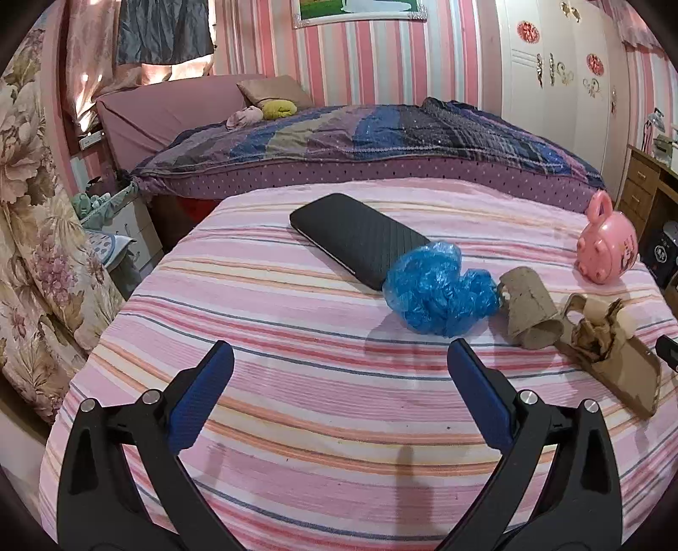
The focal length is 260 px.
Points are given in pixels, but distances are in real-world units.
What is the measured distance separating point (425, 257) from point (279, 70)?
302.7 cm

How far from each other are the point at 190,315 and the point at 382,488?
0.201 meters

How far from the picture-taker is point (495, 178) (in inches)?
26.04

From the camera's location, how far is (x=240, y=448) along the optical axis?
12.0 cm

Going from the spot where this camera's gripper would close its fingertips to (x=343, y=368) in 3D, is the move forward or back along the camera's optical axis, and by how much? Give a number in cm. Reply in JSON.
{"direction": "forward", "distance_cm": 3.5}

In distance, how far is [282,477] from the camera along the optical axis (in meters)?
0.108

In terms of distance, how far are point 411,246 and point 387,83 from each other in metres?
2.628

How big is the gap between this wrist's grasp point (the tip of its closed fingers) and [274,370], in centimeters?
6.5

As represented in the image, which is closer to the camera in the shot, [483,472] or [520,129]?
[483,472]

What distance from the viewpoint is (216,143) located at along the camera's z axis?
983 mm

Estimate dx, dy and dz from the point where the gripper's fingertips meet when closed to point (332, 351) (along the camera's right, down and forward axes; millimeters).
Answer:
(-5, 22, 46)

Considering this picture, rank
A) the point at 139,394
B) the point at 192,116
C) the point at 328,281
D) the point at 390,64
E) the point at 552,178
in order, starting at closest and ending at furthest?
the point at 139,394
the point at 328,281
the point at 552,178
the point at 192,116
the point at 390,64

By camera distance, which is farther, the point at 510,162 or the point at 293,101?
the point at 293,101

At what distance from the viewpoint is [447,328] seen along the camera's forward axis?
0.163 metres

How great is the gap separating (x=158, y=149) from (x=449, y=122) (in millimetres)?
1561

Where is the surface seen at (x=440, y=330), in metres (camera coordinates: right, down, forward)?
(0.070, 0.042, 0.168)

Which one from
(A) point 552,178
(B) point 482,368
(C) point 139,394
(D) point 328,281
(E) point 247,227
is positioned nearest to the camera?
(B) point 482,368

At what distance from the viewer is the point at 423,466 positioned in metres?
0.108

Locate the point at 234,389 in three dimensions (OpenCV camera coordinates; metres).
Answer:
(-0.070, 0.081, 0.153)

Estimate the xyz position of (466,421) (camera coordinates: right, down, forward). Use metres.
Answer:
(0.077, 0.091, 0.124)

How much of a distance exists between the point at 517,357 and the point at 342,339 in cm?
13.3

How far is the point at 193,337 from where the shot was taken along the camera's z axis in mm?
187

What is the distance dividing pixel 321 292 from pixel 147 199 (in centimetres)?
127.1

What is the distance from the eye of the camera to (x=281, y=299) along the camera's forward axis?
0.713 feet

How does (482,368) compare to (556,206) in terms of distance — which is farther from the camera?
(556,206)

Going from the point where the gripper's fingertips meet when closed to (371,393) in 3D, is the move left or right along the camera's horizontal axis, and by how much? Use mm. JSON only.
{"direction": "right", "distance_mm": 21}

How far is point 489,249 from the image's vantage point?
243 mm
